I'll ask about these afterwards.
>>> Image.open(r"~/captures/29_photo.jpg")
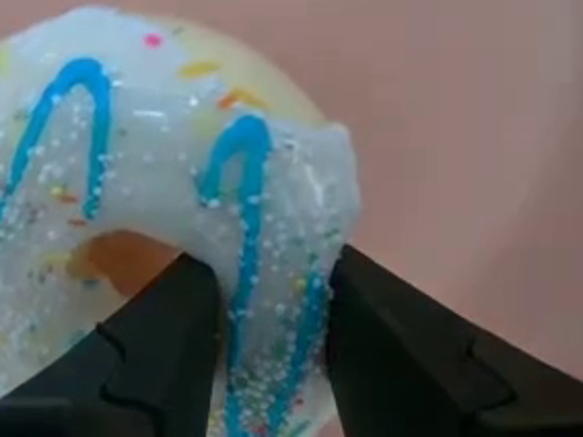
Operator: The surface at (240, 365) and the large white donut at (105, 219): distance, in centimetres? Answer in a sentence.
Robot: The 3D distance between the surface at (240, 365) and the large white donut at (105, 219) comes to 2.9 cm.
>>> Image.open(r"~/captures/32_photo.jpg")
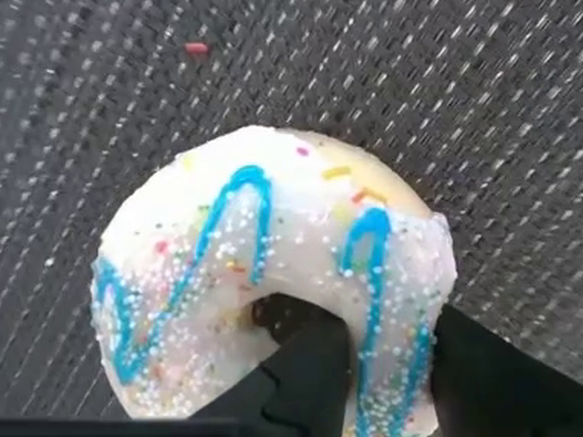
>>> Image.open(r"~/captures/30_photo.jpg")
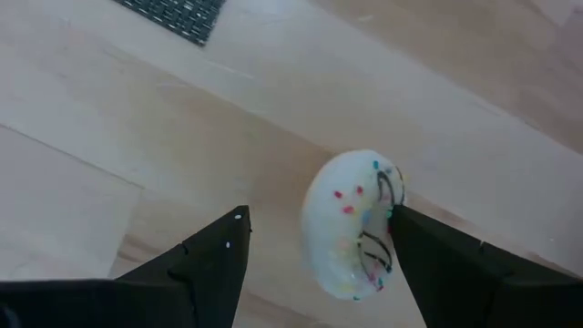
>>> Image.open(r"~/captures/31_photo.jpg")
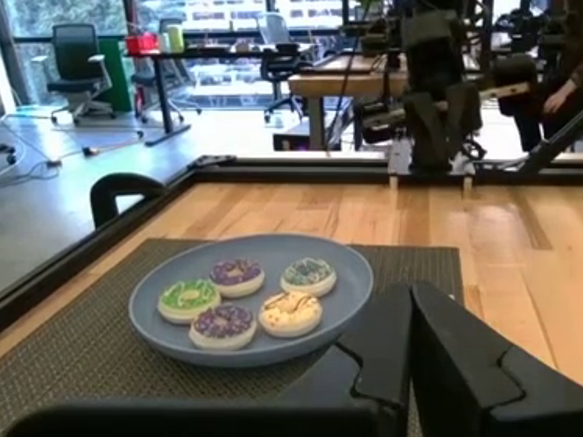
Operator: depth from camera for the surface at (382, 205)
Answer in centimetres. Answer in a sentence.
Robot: The surface at (382, 205) lies at roughly 66.8 cm from the camera.
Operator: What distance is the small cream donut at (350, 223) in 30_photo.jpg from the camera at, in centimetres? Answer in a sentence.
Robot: The camera is separated from the small cream donut at (350, 223) in 30_photo.jpg by 10.6 cm.
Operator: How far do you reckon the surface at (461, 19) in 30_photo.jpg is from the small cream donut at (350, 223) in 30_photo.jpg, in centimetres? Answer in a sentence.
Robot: The actual distance between the surface at (461, 19) in 30_photo.jpg and the small cream donut at (350, 223) in 30_photo.jpg is close to 8.2 cm.
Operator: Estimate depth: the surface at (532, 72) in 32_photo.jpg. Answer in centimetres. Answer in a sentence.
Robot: The surface at (532, 72) in 32_photo.jpg appears at a camera distance of 11.0 cm.
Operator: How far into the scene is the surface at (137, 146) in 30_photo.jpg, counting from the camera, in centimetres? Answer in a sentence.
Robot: The z-distance from the camera to the surface at (137, 146) in 30_photo.jpg is 10.9 cm.
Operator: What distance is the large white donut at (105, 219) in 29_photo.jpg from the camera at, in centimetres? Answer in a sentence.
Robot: The large white donut at (105, 219) in 29_photo.jpg has a depth from the camera of 9.6 cm.
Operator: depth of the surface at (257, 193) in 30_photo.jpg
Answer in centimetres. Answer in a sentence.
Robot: The distance between the lens and the surface at (257, 193) in 30_photo.jpg is 11.5 cm.
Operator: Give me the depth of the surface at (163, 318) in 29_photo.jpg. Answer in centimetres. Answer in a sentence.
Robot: The surface at (163, 318) in 29_photo.jpg has a depth from the camera of 7.8 cm.
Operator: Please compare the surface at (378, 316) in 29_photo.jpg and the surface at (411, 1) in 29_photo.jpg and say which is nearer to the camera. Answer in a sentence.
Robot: Of the surface at (378, 316) in 29_photo.jpg and the surface at (411, 1) in 29_photo.jpg, the lower depth value goes to the surface at (378, 316) in 29_photo.jpg.
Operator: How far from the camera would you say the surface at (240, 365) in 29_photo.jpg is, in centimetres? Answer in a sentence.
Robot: From the lens, the surface at (240, 365) in 29_photo.jpg is about 10.1 cm away.
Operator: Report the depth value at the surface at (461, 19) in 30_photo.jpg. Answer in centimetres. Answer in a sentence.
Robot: The surface at (461, 19) in 30_photo.jpg lies at roughly 10.4 cm from the camera.
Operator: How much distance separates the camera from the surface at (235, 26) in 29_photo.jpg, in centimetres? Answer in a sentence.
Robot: Relative to the camera, the surface at (235, 26) in 29_photo.jpg sits at a depth of 13.3 cm.
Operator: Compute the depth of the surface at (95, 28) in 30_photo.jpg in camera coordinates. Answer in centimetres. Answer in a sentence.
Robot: The surface at (95, 28) in 30_photo.jpg sits 10.1 cm from the camera.
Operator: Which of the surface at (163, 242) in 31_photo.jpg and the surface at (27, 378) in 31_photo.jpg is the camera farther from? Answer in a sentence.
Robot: In terms of distance to the camera, between the surface at (163, 242) in 31_photo.jpg and the surface at (27, 378) in 31_photo.jpg the larger belongs to the surface at (163, 242) in 31_photo.jpg.
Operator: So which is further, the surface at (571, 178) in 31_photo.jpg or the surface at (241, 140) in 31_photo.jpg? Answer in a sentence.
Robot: When the surface at (571, 178) in 31_photo.jpg and the surface at (241, 140) in 31_photo.jpg are compared by camera distance, the farther is the surface at (241, 140) in 31_photo.jpg.
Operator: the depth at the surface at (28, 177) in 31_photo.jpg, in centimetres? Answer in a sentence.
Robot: Looking through the camera, the surface at (28, 177) in 31_photo.jpg is about 387.0 cm away.
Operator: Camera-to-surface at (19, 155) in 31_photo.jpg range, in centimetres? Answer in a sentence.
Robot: Relative to the camera, the surface at (19, 155) in 31_photo.jpg sits at a depth of 419.4 cm.
